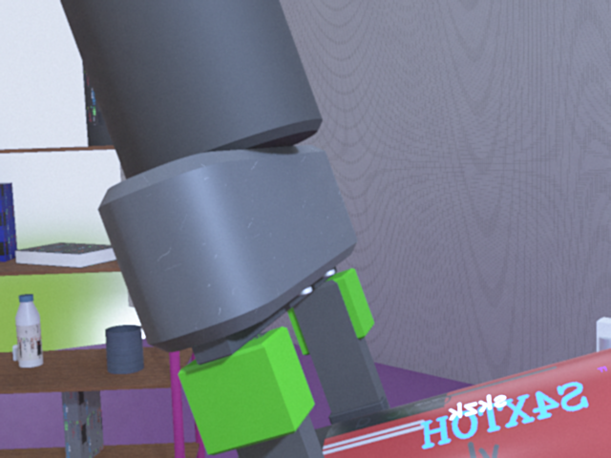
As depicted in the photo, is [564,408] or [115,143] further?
[115,143]

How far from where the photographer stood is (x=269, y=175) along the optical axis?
0.250m

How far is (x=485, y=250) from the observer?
3.554m

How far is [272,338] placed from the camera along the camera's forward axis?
225 mm

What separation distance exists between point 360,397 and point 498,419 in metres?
0.084

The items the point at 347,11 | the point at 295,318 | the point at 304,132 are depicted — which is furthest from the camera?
the point at 347,11

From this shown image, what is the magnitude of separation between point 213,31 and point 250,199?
5.8 cm

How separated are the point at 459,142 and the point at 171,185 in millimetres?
3483

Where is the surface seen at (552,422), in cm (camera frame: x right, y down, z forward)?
(7.5, 5.9, 23.7)

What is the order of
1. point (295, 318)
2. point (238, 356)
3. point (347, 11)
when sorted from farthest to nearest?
point (347, 11) → point (295, 318) → point (238, 356)

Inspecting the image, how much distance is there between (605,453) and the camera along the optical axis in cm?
22.6

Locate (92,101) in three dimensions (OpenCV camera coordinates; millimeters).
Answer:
(-409, -244, 1499)

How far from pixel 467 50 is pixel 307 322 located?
3375 mm

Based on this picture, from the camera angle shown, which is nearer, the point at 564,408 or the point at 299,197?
the point at 564,408

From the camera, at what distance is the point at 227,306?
0.208 metres

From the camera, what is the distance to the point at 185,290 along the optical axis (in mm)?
209

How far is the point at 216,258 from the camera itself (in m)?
0.208

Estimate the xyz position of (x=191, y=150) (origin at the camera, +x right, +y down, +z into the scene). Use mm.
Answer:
(-36, -25, 244)

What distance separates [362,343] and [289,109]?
0.113 m

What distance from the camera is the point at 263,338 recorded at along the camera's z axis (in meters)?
0.227

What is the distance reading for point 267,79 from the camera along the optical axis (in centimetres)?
25.0

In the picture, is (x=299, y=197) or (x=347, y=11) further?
(x=347, y=11)

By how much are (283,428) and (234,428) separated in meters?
0.014
